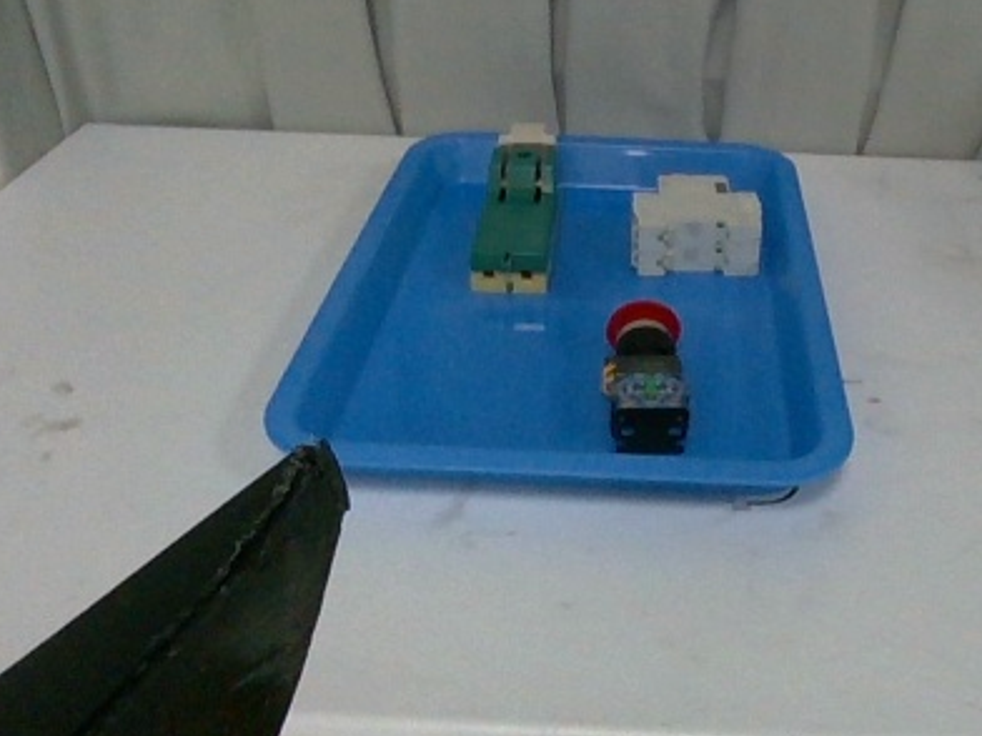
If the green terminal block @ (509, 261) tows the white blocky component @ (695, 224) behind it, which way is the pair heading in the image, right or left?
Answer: left
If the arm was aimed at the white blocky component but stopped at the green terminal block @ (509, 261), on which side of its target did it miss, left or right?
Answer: left
